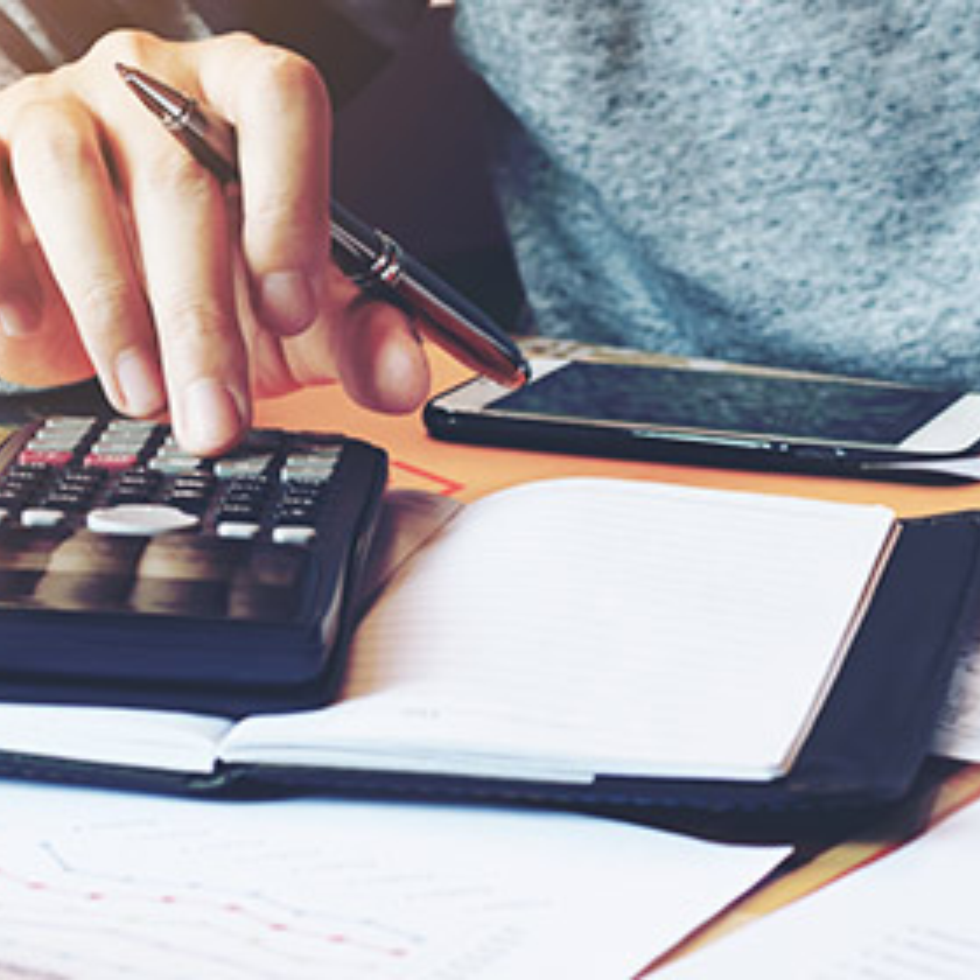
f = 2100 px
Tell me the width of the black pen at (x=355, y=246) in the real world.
12 millimeters.
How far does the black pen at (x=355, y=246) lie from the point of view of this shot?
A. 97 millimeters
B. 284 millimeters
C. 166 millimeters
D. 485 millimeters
D
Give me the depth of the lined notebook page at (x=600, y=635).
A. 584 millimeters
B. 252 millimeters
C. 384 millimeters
C
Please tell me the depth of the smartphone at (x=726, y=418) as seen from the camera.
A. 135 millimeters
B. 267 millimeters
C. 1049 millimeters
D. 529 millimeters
D
